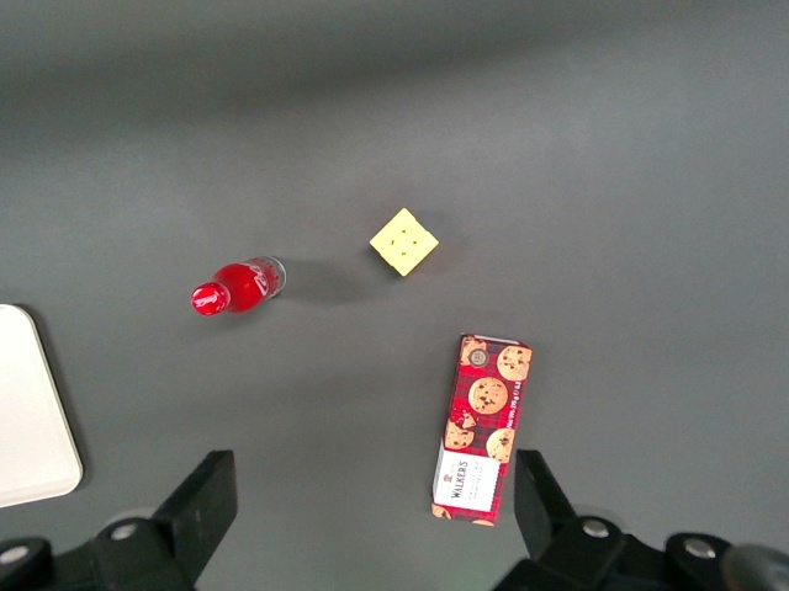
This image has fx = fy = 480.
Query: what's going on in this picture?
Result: a black gripper is over a grey surface holding a small red bottle, a yellow block-like piece with holes, a walkers cookie box and part of a white object with rounded corners.
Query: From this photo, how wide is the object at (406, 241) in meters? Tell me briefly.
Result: 0.057 meters or so.
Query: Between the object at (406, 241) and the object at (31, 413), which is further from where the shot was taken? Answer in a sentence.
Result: The farther one is the object at (31, 413).
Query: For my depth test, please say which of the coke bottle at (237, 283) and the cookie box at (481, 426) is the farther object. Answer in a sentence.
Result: The cookie box is the farther one.
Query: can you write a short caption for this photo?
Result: a few small items spread out on a plain grey surface in front of a robot gripper.
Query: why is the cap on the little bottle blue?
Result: it isn't blue, the bottle's cap is red.
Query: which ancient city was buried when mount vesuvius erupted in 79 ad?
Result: pompeii was buried by that eruption, along with nearby herculaneum.
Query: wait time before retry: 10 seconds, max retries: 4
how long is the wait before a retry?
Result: the wait before a retry is 10 seconds.
